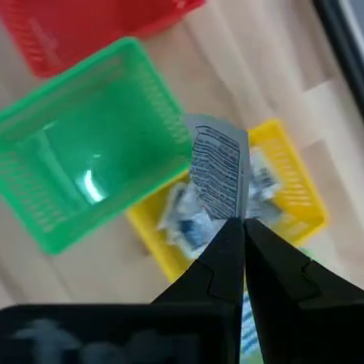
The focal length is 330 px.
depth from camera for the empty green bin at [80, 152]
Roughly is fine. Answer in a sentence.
From where the picture was taken, the empty green bin at [80, 152] is about 0.32 meters away.
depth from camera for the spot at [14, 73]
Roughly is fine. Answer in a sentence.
From where the picture was taken, the spot at [14, 73] is about 0.31 meters away.
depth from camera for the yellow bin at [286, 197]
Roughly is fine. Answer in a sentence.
From where the picture was taken, the yellow bin at [286, 197] is about 0.33 meters away.
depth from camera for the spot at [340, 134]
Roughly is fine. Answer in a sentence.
From where the picture was taken, the spot at [340, 134] is about 0.35 meters away.
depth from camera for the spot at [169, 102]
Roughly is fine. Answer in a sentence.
From where the picture was taken, the spot at [169, 102] is about 0.27 meters away.
